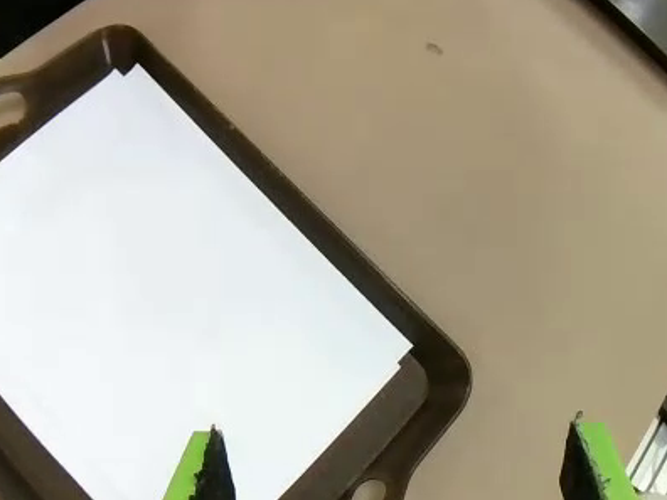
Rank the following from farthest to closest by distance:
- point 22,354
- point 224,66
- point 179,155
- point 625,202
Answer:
point 625,202
point 224,66
point 179,155
point 22,354

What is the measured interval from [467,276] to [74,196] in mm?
296

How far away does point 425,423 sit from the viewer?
1.294ft

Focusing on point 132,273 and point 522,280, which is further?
point 522,280

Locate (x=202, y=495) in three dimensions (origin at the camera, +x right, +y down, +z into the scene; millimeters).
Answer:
(-27, 49, 114)

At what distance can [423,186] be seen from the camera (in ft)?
1.554

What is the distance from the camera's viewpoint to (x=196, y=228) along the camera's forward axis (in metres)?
0.418

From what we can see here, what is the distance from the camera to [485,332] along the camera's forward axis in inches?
17.43

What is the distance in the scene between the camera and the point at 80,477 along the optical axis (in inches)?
13.57

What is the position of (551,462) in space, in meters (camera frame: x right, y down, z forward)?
(0.162, 0.160, 0.418)

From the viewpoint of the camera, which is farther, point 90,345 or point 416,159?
point 416,159

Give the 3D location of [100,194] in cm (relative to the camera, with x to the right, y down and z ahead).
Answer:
(-16.6, -3.9, 41.1)

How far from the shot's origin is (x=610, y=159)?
0.532m

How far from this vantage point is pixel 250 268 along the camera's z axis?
41.7 cm

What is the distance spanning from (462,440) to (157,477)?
21.0 cm

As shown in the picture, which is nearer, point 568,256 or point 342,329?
point 342,329

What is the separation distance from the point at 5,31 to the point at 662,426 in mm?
896

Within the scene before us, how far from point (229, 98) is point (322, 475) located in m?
0.288

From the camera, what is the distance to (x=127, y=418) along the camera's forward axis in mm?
365

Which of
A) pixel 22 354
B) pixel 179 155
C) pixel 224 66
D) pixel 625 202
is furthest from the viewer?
pixel 625 202

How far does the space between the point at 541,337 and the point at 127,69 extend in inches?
15.17

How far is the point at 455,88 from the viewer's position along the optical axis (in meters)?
0.516

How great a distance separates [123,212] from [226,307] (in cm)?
9.9
